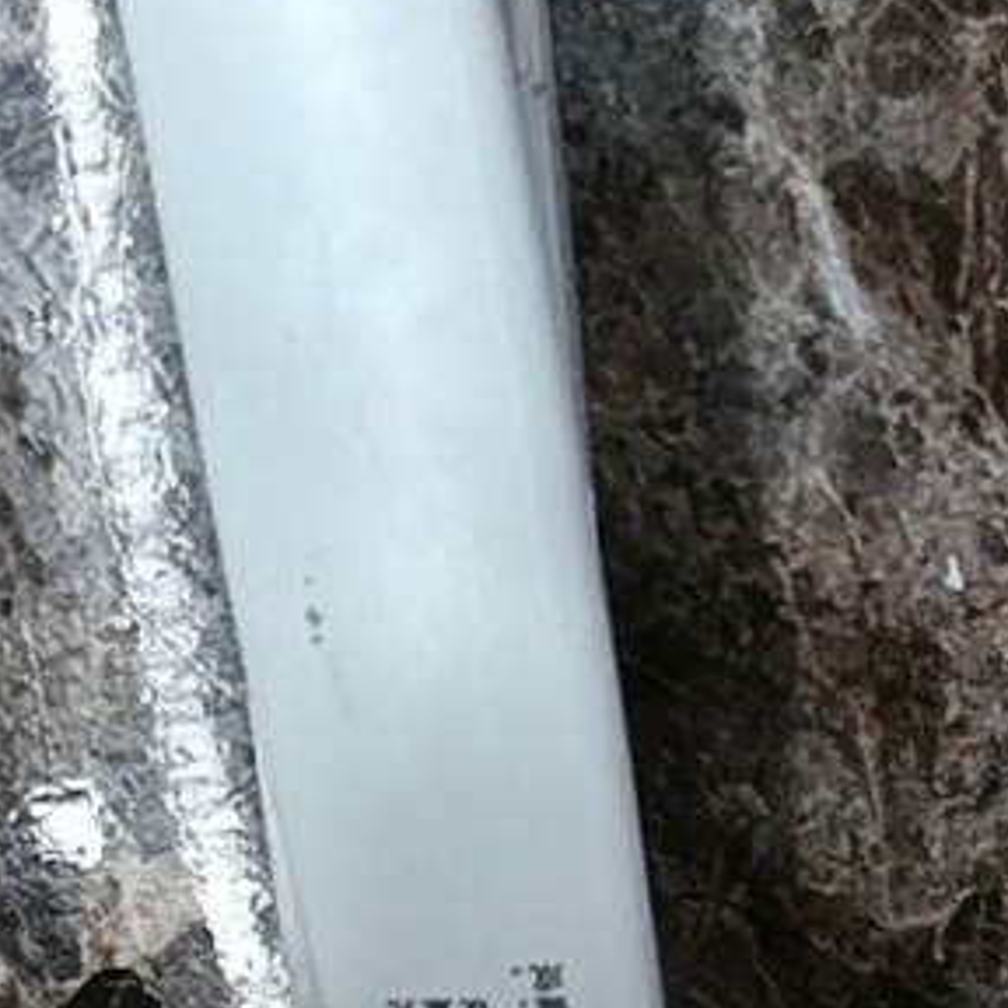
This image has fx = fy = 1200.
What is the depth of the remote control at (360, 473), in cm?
8.9
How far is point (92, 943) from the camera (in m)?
0.122
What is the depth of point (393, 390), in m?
0.083
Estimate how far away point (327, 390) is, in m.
0.084
